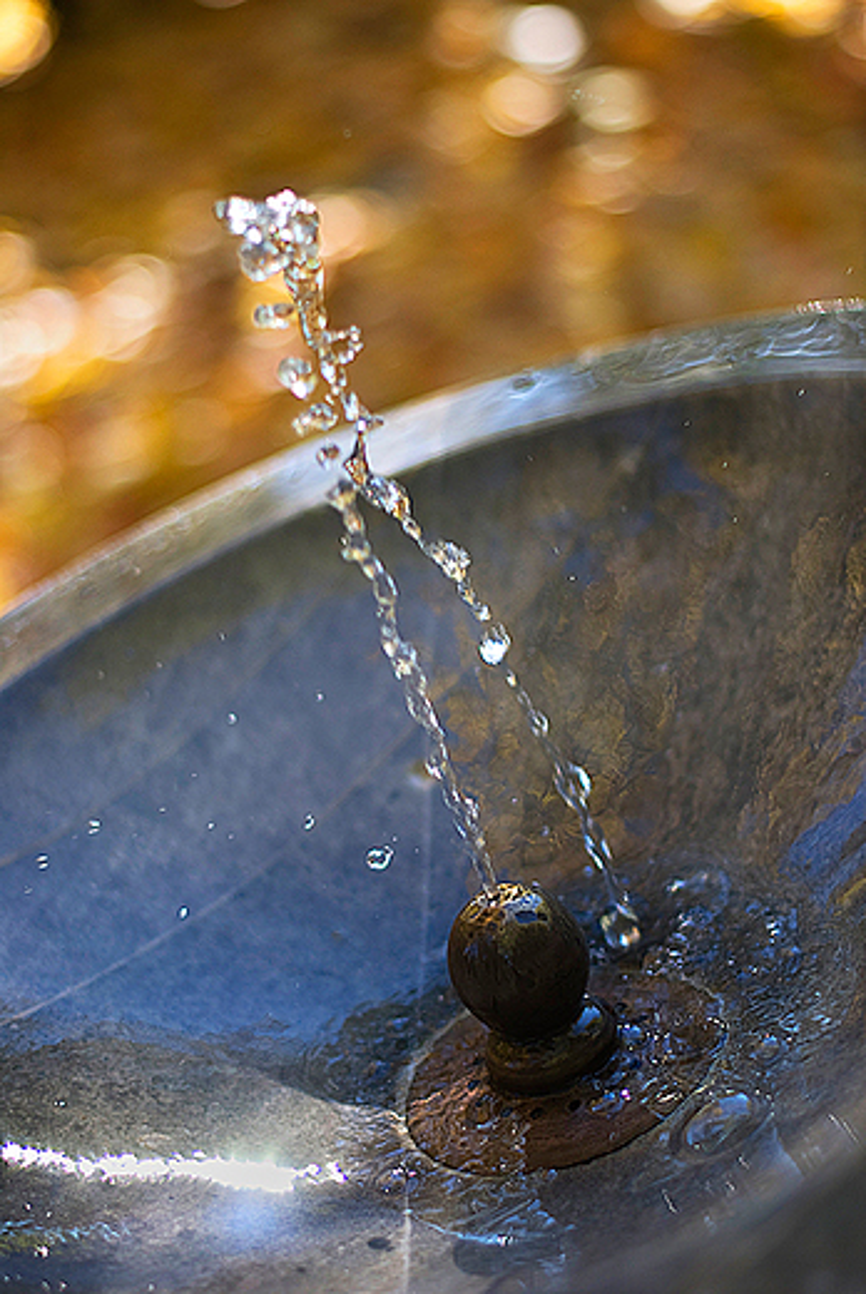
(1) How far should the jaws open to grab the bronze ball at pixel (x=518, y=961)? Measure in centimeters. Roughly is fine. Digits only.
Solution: 3
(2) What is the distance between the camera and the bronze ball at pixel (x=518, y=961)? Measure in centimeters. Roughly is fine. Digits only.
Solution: 39
